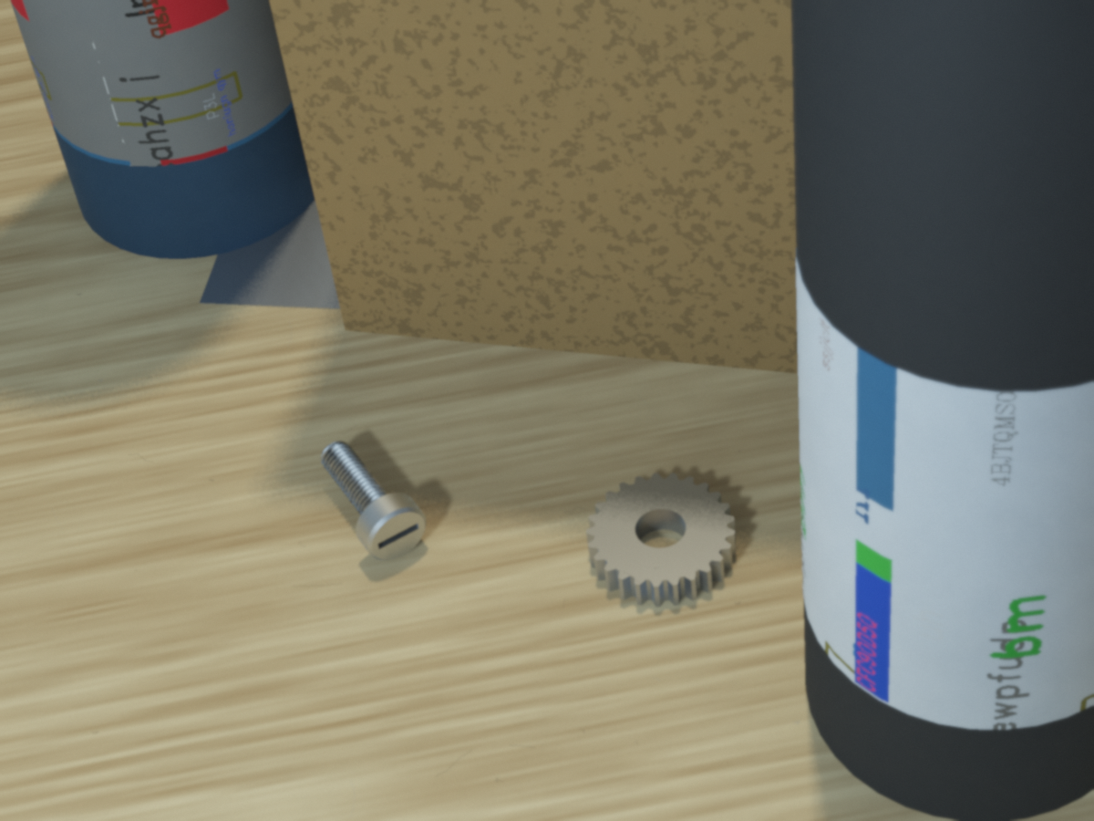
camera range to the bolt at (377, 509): 61 cm
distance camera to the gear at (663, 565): 60 cm
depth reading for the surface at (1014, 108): 38 cm
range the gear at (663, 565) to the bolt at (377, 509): 8 cm
